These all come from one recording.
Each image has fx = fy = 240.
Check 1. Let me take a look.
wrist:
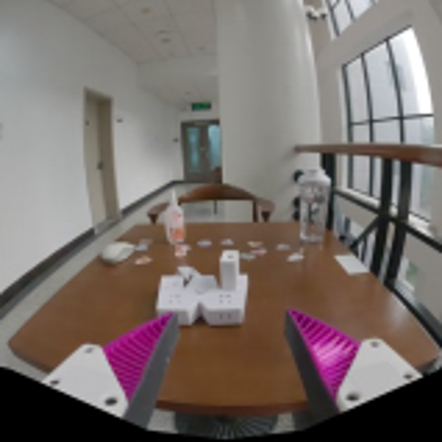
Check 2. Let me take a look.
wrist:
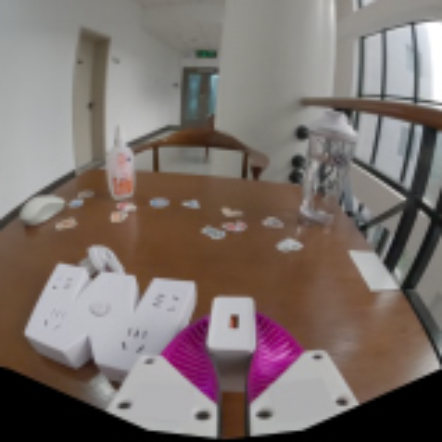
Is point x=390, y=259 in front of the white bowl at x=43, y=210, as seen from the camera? no
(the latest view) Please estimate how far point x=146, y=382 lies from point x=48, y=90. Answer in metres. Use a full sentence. The 3D distance between point x=146, y=382 and point x=48, y=90 comes to 2.96 m.
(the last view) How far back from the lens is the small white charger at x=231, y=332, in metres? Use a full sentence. The small white charger at x=231, y=332 has a depth from the camera of 0.11 m.
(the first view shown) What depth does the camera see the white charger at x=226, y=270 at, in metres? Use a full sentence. From where the picture was taken, the white charger at x=226, y=270 is about 0.38 m away.
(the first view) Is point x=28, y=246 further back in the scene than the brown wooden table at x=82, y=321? yes
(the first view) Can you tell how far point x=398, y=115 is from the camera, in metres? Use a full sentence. From the lens, point x=398, y=115 is about 3.46 m away.
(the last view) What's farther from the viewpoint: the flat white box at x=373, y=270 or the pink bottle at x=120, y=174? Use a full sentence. Between the flat white box at x=373, y=270 and the pink bottle at x=120, y=174, the greater distance from the camera belongs to the pink bottle.
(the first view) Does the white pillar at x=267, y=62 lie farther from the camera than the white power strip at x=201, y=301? yes
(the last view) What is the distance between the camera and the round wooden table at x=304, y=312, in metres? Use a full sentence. The camera depth at the round wooden table at x=304, y=312 is 0.24 m.
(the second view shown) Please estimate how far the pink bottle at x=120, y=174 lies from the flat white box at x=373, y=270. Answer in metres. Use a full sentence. The Euclidean distance from the pink bottle at x=120, y=174 to the flat white box at x=373, y=270 measures 0.47 m.
